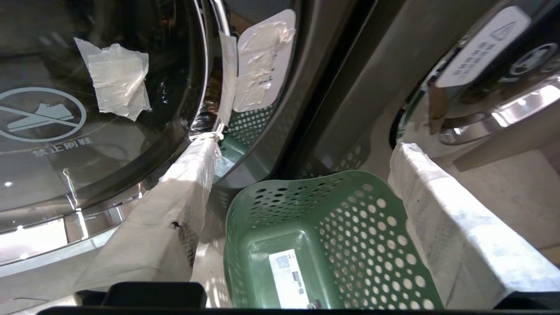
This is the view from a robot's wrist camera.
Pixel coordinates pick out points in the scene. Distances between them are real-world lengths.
Prompt: how far is it point (385, 295) to point (277, 184)
Tell me briefly.
Response: Looks like 297 millimetres.

Prompt: Please give distance of point (257, 196) from point (361, 295). Tell me briefly.
Response: Somewhere around 311 millimetres.

Prompt: Please compute the straight-line distance between point (344, 168) and point (407, 266). Tell me briefly.
Response: approx 202 millimetres

